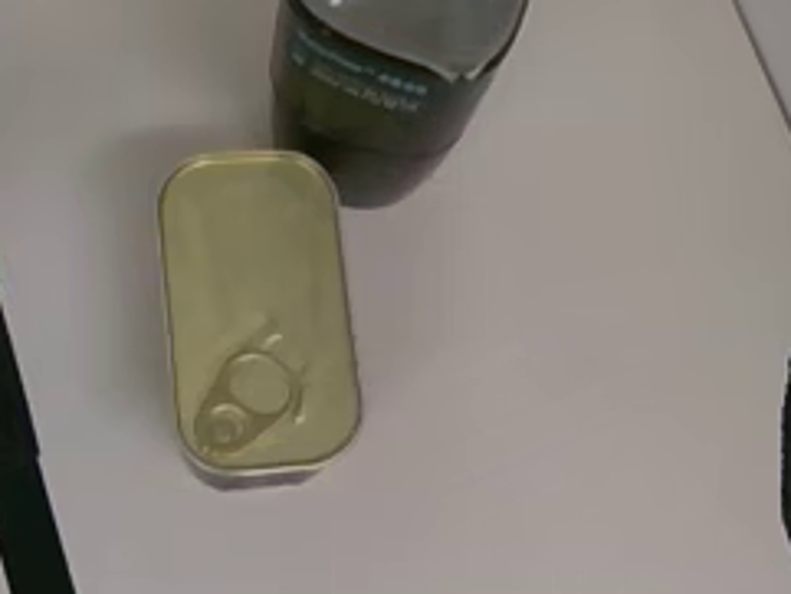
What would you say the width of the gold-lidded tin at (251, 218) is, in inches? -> I'd say 2.1 in.
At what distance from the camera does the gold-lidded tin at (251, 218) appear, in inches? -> That's 15.7 in.
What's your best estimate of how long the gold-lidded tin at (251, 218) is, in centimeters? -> Roughly 10.3 cm at its longest.
